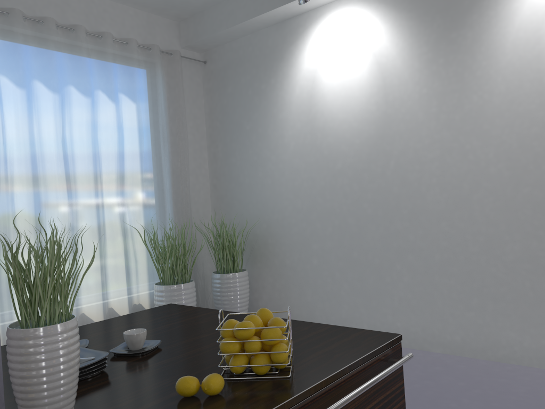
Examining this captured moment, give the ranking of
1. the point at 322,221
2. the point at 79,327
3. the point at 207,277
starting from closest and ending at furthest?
the point at 79,327
the point at 322,221
the point at 207,277

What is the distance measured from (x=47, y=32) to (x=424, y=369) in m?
4.23

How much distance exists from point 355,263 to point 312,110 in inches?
61.2

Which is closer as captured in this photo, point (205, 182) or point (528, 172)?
point (528, 172)

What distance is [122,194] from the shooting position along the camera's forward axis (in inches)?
184

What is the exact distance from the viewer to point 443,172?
3856mm

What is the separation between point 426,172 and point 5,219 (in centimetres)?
349

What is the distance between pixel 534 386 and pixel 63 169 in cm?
406

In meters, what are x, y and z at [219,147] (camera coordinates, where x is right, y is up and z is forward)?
(-0.63, 0.67, 5.54)

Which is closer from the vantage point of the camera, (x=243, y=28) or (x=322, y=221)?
(x=322, y=221)

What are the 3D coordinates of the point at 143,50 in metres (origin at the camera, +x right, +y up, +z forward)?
(-1.37, 1.63, 5.00)

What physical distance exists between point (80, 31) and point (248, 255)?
282cm

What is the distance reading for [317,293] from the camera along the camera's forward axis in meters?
4.72

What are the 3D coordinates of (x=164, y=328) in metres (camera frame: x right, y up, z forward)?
(-0.44, -0.51, 1.92)

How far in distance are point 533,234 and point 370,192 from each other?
1355 mm

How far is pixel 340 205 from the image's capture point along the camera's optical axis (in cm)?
450

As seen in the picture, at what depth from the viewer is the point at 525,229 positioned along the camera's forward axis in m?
3.48

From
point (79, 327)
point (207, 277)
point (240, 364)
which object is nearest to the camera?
point (240, 364)

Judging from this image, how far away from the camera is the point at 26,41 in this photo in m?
4.06

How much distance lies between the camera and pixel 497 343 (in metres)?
3.64

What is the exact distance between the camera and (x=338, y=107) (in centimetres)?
447

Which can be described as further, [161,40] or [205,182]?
[205,182]

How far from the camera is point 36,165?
13.4 ft
